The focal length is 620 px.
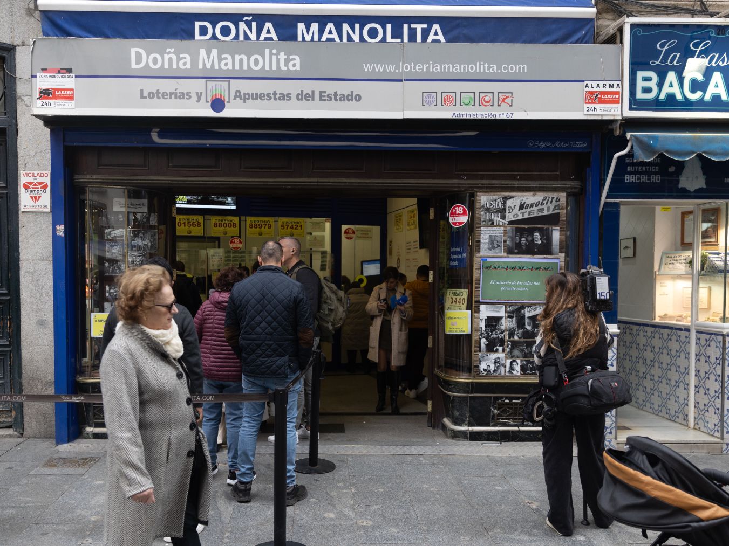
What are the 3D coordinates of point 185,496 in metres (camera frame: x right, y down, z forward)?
(-0.88, 1.10, 3.02)

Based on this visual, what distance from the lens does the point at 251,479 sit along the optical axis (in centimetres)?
478

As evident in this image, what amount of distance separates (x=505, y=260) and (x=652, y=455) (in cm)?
354

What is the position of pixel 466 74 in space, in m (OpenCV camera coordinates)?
(0.93, -1.82, 5.75)

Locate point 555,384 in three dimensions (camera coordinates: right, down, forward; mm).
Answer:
(1277, 746, 4246)

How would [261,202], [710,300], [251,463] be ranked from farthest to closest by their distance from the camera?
1. [261,202]
2. [710,300]
3. [251,463]

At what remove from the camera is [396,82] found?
5709mm

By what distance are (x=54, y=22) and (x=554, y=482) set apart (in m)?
5.91

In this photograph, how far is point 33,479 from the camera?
5.17 meters

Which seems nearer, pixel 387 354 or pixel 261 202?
pixel 387 354

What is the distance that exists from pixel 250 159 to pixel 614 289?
4053mm

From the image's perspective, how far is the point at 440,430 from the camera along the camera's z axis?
685 cm

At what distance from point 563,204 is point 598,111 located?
100cm

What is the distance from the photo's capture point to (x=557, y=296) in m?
4.36

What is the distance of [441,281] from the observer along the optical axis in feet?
22.4

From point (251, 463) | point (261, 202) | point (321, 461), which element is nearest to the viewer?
point (251, 463)

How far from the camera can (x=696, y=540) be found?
9.63 ft

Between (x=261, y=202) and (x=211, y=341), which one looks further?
(x=261, y=202)

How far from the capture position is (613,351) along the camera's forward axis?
6.33m

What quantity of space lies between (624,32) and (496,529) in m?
4.56

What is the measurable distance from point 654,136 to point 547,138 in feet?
3.15

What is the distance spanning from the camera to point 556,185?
6.43 m
